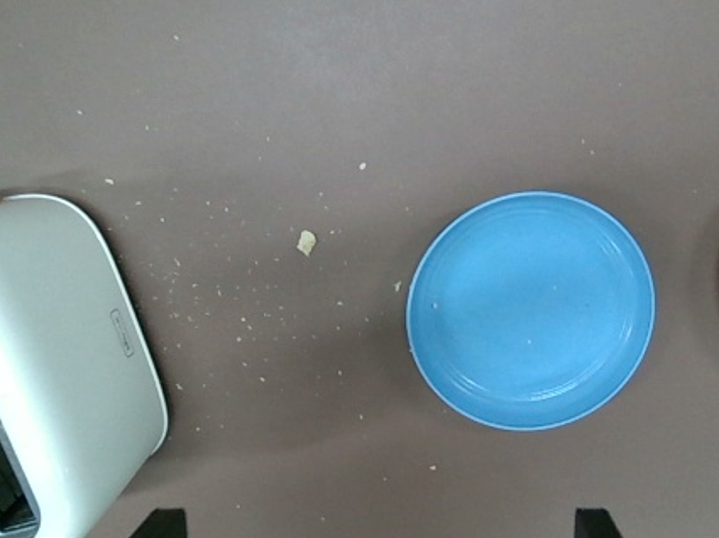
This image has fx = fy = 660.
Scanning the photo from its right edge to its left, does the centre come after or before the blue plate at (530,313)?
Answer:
After.
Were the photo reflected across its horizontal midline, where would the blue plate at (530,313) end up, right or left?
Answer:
Right.
